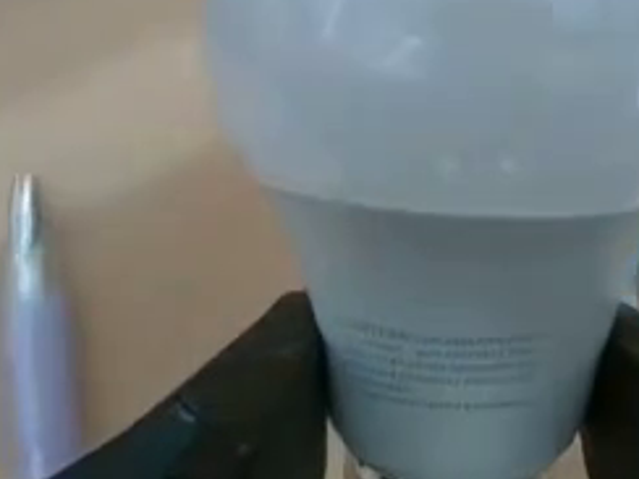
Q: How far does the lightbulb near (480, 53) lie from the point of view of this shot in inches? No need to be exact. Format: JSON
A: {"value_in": 3}
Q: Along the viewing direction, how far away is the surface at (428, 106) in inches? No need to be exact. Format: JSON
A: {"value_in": 3}
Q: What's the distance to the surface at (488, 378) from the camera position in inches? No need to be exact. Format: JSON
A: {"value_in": 3}
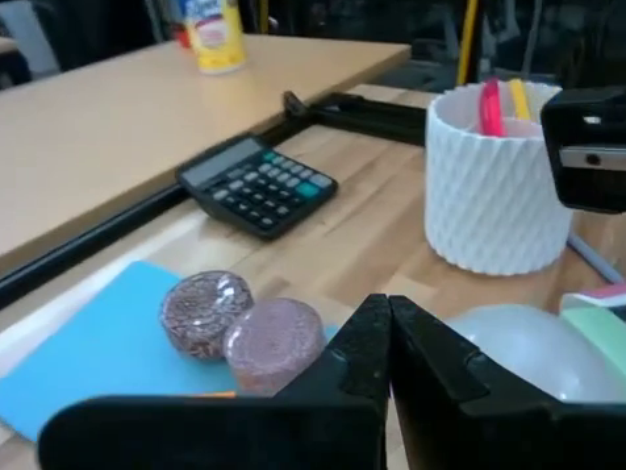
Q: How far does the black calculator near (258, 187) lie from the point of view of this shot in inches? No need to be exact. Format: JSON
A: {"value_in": 18}
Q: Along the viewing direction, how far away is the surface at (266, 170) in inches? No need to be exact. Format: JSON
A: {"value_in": 19}
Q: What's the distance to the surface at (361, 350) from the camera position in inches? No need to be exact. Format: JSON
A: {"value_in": 3}
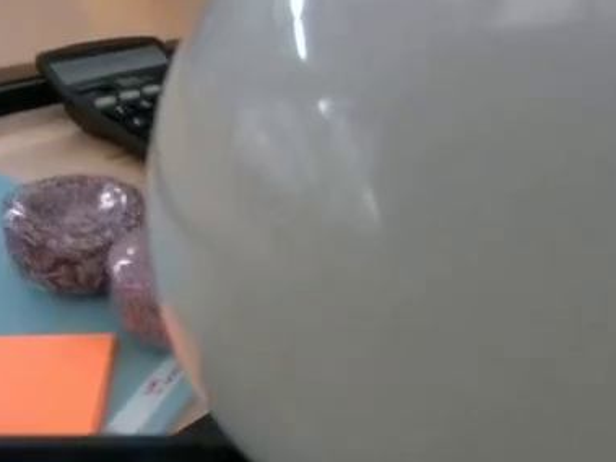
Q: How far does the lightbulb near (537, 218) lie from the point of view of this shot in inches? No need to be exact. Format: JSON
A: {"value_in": 2}
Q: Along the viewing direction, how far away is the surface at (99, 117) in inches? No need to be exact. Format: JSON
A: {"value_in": 16}
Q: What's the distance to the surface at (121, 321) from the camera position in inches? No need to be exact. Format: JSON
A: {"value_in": 9}
